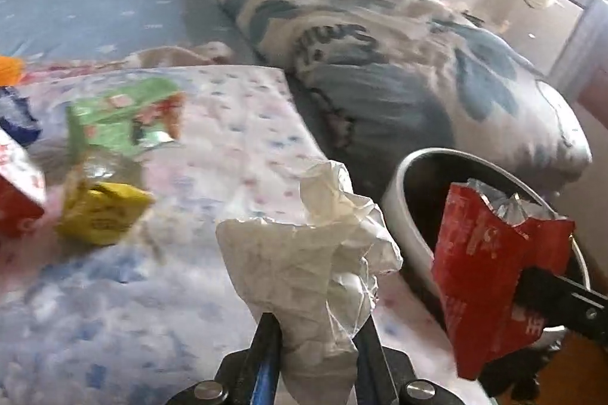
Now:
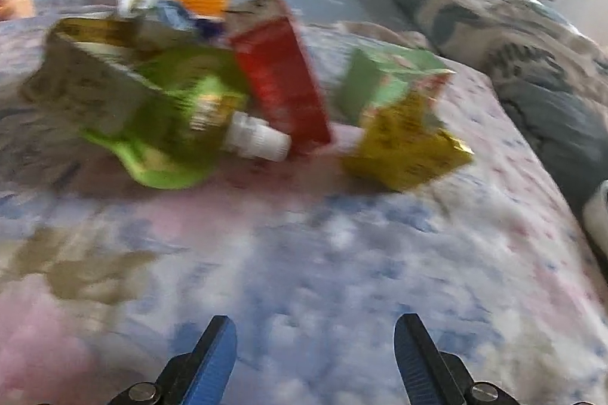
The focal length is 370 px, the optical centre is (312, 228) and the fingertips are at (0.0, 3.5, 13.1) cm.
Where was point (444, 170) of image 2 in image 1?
[131, 217]
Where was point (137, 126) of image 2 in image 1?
out of view
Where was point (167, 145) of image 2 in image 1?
out of view
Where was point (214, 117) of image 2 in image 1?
out of view
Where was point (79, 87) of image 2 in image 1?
out of view
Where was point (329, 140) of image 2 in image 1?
[42, 211]
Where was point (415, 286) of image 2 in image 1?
[111, 344]
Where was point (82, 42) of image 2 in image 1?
out of view
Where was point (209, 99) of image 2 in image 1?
out of view
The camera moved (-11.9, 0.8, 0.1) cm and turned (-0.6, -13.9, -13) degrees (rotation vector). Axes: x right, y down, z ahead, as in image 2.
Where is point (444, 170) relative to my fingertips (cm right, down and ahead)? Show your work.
Match in image 1: (131, 217)
Lens distortion: too large to triangulate
Estimated depth ≈ 19.2 cm
Right of the camera ≈ 7.2 cm
Down from the camera ≈ -3.2 cm
From the fingertips = (right, down, depth) - fingertips = (7.2, -3.2, 19.2) - (0.0, 3.5, 13.1) = (7.2, -6.7, 6.1) cm
Would the fingertips close on that exact spot? no
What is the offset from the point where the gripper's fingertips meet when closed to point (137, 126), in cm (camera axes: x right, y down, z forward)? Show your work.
Match in image 1: out of view, so can't triangulate
Estimated depth ≈ 15.6 cm
Right of the camera ≈ -8.2 cm
Down from the camera ≈ -4.8 cm
From the fingertips = (right, down, depth) - fingertips = (-8.2, -4.8, 15.6) - (0.0, 3.5, 13.1) = (-8.2, -8.3, 2.5) cm
Would the fingertips close on that exact spot? no
